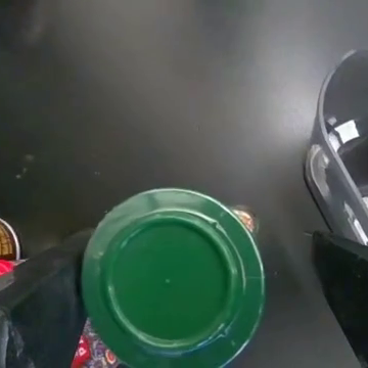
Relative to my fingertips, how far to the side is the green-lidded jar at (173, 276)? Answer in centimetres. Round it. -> Left: 1 cm.
